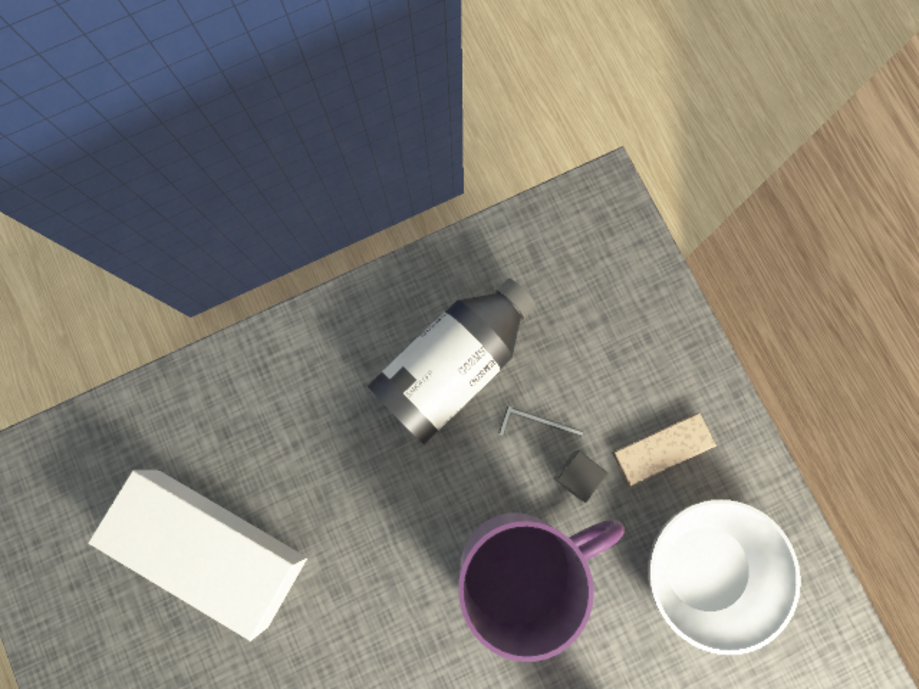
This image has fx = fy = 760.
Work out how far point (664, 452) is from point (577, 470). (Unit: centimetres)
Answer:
7
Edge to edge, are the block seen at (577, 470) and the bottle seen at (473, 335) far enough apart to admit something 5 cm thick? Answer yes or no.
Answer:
Yes
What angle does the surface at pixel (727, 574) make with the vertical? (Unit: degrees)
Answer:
90
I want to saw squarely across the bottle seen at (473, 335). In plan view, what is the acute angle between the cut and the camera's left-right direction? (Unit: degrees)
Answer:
49
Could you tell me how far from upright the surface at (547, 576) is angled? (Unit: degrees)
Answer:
90
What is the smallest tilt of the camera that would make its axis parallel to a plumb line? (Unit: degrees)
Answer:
10
